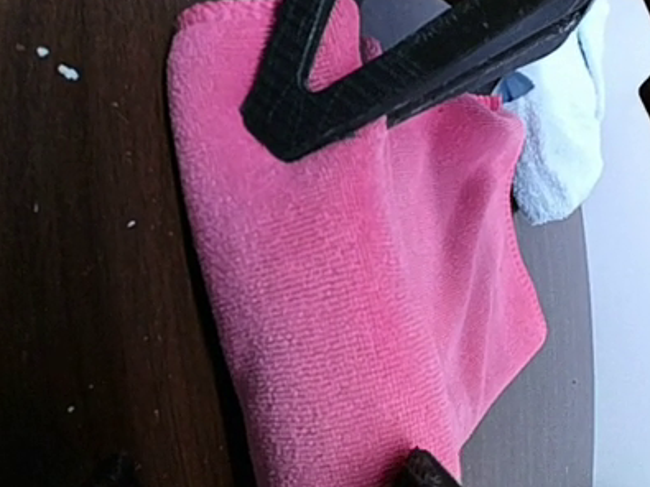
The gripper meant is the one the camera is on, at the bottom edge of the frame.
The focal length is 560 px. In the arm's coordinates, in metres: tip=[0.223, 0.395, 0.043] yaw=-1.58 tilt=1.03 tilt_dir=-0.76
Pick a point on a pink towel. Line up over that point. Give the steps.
Pink towel: pixel (376, 305)
Spot straight below the gripper: (163, 455)
Error right in the picture ≈ 0.024 m
Error up in the picture ≈ 0.033 m
Picture right, in the arm's axes = (cos(yaw), sin(yaw)) = (cos(-1.58), sin(-1.58)) = (-0.009, -1.000)
Picture up, in the arm's axes = (-sin(yaw), cos(yaw)) = (1.000, -0.009)
Move = error right · picture right + error up · picture up = 0.024 · (-0.009, -1.000) + 0.033 · (1.000, -0.009) = (0.033, -0.024) m
New position = tip + move = (0.223, 0.395) + (0.033, -0.024) = (0.256, 0.371) m
Length of the move = √(0.033² + (-0.024)²) = 0.041 m
Lined up before the move (within 0.02 m)? 0.041 ≥ 0.02, so no
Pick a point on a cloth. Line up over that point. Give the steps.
Cloth: pixel (561, 104)
Spot straight below the gripper: (163, 455)
Error right in the picture ≈ 0.284 m
Error up in the picture ≈ 0.161 m
Picture right, in the arm's axes = (cos(yaw), sin(yaw)) = (cos(-1.58), sin(-1.58)) = (-0.009, -1.000)
Picture up, in the arm's axes = (-sin(yaw), cos(yaw)) = (1.000, -0.009)
Move = error right · picture right + error up · picture up = 0.284 · (-0.009, -1.000) + 0.161 · (1.000, -0.009) = (0.158, -0.285) m
New position = tip + move = (0.223, 0.395) + (0.158, -0.285) = (0.381, 0.110) m
Length of the move = √(0.158² + (-0.285)²) = 0.326 m
Lined up before the move (within 0.02 m)? 0.326 ≥ 0.02, so no
